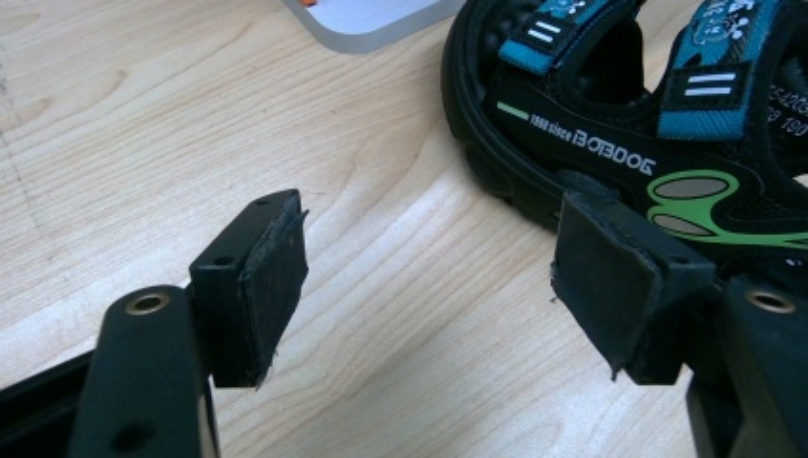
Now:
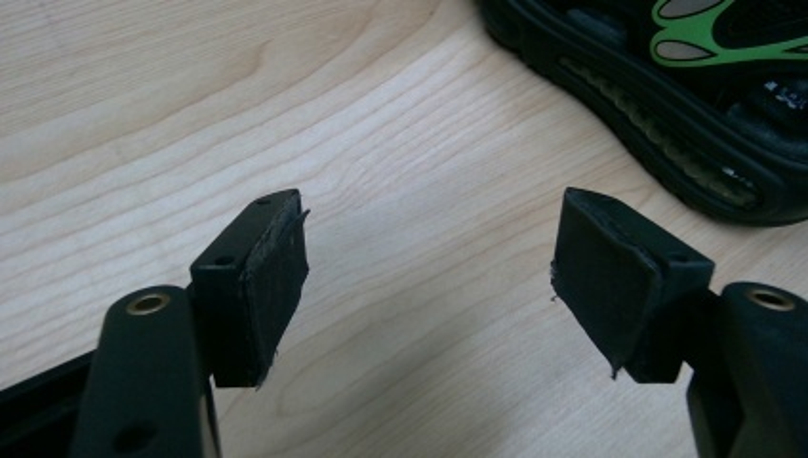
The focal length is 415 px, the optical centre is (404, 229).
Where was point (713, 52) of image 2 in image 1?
[713, 232]
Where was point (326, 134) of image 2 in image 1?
[315, 315]
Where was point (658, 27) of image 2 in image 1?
[654, 202]
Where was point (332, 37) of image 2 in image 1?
[315, 195]
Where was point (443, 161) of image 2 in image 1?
[439, 335]
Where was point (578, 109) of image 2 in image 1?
hidden
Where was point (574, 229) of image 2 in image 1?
on the gripper
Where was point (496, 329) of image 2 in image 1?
out of view
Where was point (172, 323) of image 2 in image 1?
on the gripper
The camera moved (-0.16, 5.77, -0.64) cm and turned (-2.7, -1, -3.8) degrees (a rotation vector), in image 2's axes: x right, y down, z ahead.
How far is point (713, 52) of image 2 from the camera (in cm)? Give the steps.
In image 1: (713, 232)
Lens distortion: small
With the camera's turn undone = (713, 232) rotated by (2.7, 1, 3.8) degrees = (724, 233)
Shift in y = 233 − 52 = 181 px
Pixels from centre = 233 − 229 = 4 px
Depth = (focal length × move down − pixels from centre × move ahead) ÷ shift = (415 × 5.77 − 4 × (-0.64)) ÷ 181 = (2394.55 − (-2.56)) ÷ 181 = 2397.11 ÷ 181 = 13.2 cm
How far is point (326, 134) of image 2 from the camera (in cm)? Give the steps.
In image 1: (315, 315)
Lens distortion: small
With the camera's turn undone = (315, 315) rotated by (2.7, 1, 3.8) degrees = (318, 289)
Shift in y = 289 − 134 = 155 px
Pixels from centre = 289 − 229 = 60 px
Depth = (focal length × move down − pixels from centre × move ahead) ÷ shift = (415 × 5.77 − 60 × (-0.64)) ÷ 155 = (2394.55 − (-38.4)) ÷ 155 = 2432.95 ÷ 155 = 15.7 cm
